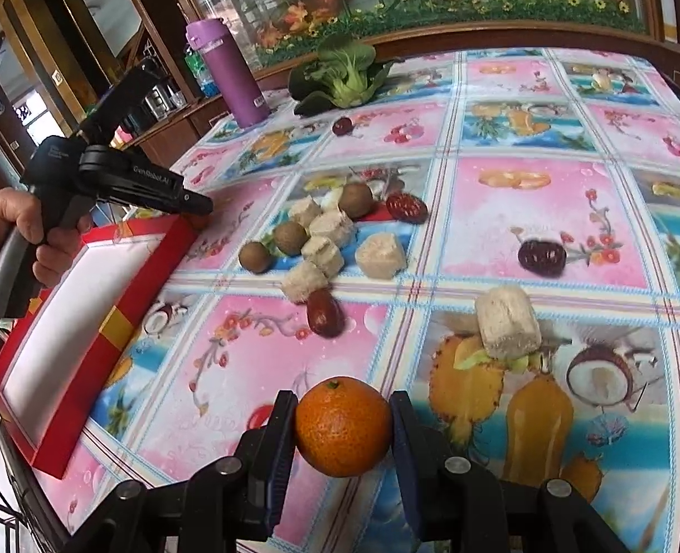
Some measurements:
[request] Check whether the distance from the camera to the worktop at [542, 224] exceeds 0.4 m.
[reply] No.
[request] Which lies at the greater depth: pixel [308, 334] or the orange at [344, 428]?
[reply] Pixel [308, 334].
